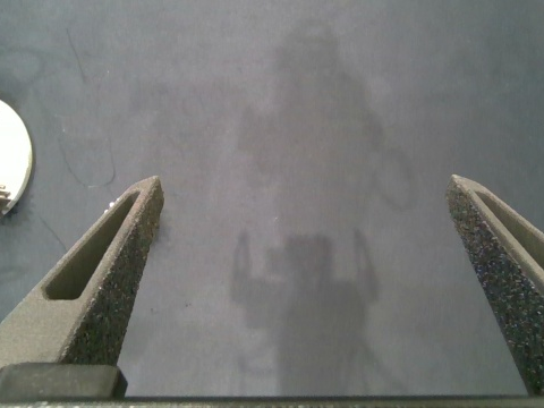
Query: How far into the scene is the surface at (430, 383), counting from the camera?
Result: about 0.326 metres
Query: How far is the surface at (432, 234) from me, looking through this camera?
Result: about 0.337 metres
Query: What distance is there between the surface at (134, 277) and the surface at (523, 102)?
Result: about 0.383 metres
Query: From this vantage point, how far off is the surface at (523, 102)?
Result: about 0.343 metres
